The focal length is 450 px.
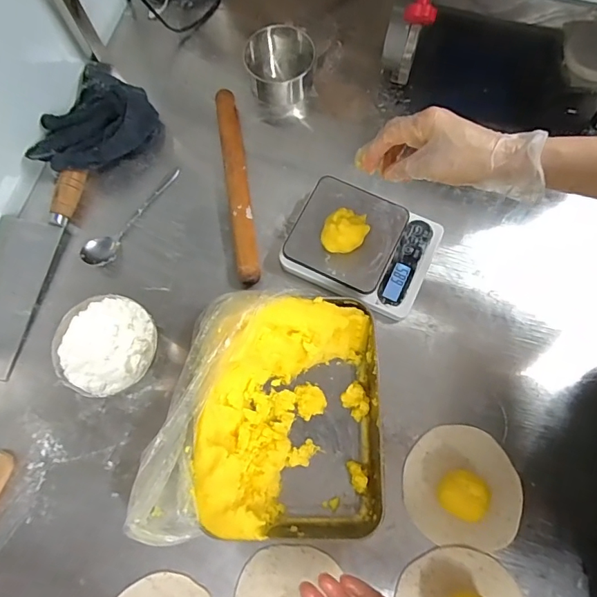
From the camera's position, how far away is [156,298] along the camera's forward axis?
581 millimetres

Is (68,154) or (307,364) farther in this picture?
(68,154)

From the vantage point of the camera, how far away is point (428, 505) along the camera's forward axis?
1.625ft

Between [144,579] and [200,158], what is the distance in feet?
2.29

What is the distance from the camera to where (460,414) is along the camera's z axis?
0.53m

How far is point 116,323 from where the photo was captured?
1.807 ft

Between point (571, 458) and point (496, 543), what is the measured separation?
0.12 m

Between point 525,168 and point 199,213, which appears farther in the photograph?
point 199,213

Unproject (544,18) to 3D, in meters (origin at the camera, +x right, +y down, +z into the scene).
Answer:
(0.388, -0.442, 0.717)

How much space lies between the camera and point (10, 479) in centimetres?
51.5

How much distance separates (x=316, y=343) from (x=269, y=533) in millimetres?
201

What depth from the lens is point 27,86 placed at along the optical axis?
66.0 centimetres

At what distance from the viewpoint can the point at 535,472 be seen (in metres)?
0.50

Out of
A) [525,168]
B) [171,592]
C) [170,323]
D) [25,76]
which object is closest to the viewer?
[525,168]

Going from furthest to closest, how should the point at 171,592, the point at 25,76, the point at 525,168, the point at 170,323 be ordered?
the point at 25,76
the point at 170,323
the point at 171,592
the point at 525,168

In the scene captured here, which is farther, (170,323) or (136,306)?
(170,323)

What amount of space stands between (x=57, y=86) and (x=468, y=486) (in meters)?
0.76

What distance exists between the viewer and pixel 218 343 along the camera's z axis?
1.585 feet

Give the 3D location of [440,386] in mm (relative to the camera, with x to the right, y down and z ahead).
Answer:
(169, 105, 539)

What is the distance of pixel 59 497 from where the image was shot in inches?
20.18

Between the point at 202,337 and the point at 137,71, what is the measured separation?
543 millimetres

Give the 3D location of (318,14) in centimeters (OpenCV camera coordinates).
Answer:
(3.0, -43.4, 69.3)

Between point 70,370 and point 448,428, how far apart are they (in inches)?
17.07
